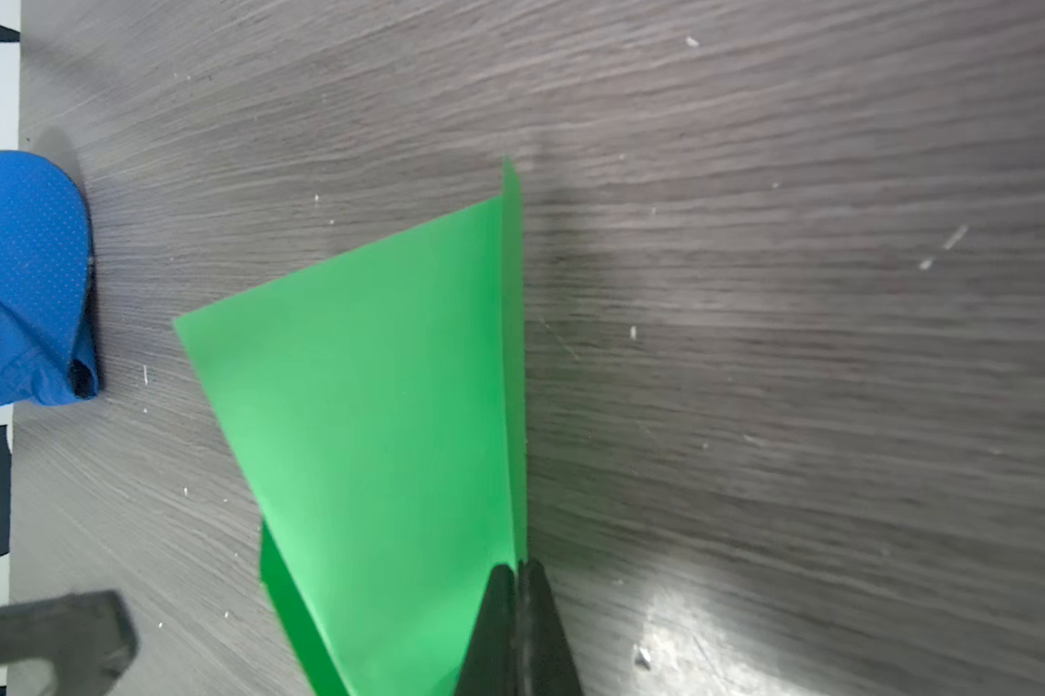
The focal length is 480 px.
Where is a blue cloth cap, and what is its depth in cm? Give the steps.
Pixel: (9, 326)
Opposite edges: (4, 152), (16, 400)
Size in the image = √((16 - 4)² + (400 - 152)²) = 248 px
Actual size ≈ 15.1 cm
Distance from the camera = focal length · actual size / size in the image = 480 · 15.1 / 248 = 29.2 cm
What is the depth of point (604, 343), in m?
0.118
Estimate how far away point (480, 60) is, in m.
0.139
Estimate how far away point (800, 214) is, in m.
0.096
